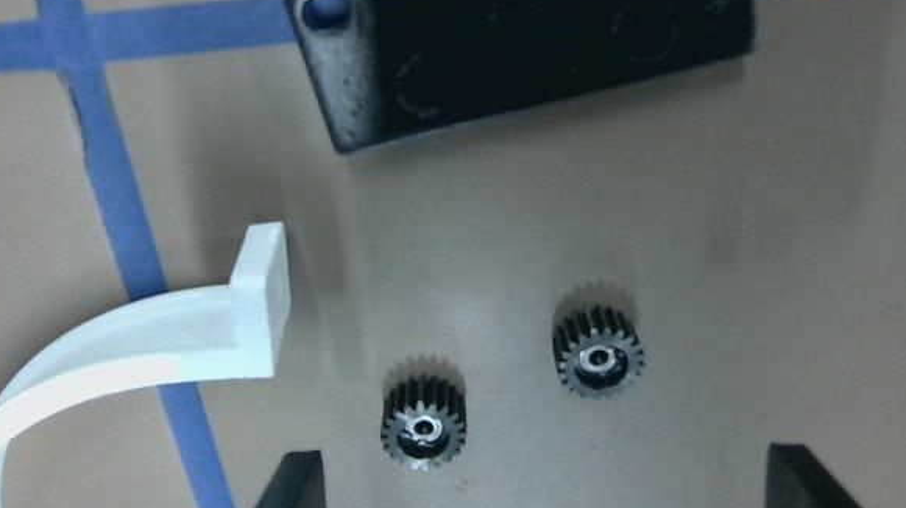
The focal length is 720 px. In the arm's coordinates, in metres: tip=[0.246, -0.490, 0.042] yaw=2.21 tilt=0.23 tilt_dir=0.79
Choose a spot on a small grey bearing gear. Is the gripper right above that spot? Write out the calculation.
Small grey bearing gear: at (423, 433)
Spot straight below the gripper: (527, 378)
Gap right in the picture ≈ -0.028 m
Gap up in the picture ≈ -0.012 m
Picture right, in the arm's axes = (cos(yaw), sin(yaw)) = (cos(2.21), sin(2.21)) = (-0.597, 0.803)
Picture up, in the arm's axes = (-sin(yaw), cos(yaw)) = (-0.803, -0.597)
Move = gap right × picture right + gap up × picture up = -0.028 × (-0.597, 0.803) + (-0.012) × (-0.803, -0.597) = (0.026, -0.015) m
Goal = tip + move = (0.246, -0.490) + (0.026, -0.015) = (0.272, -0.505) m
Length of the move = √(0.026² + (-0.015)²) = 0.030 m
Lined up (within 0.02 m)? 0.030 ≥ 0.02, so no
